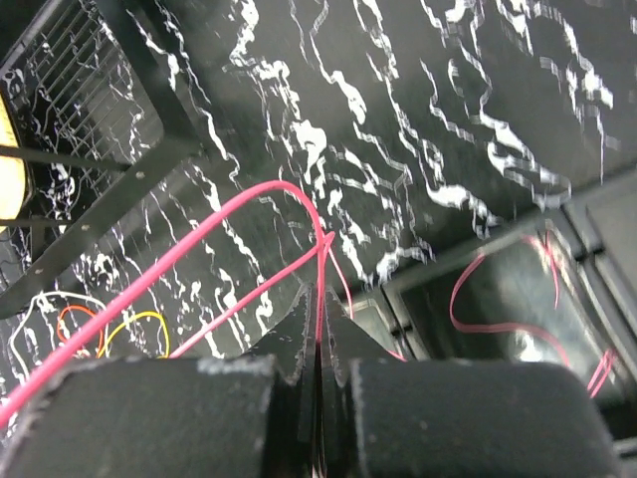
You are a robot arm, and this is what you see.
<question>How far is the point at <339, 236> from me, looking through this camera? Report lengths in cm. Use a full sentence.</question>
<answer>The point at <339, 236> has a depth from the camera of 36.5 centimetres.</answer>
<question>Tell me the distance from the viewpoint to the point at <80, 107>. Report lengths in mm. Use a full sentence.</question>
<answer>The camera sees the point at <80, 107> at a depth of 491 millimetres.</answer>
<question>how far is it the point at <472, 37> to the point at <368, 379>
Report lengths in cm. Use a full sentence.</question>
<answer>The vector from the point at <472, 37> to the point at <368, 379> has a length of 35.3 centimetres.</answer>
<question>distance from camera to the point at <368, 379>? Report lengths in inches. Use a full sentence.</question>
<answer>In camera coordinates, the point at <368, 379> has a depth of 1.3 inches.</answer>
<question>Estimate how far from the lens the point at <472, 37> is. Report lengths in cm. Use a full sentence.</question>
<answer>The camera sees the point at <472, 37> at a depth of 31.4 centimetres.</answer>
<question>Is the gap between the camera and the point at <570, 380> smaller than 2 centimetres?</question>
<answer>Nope.</answer>
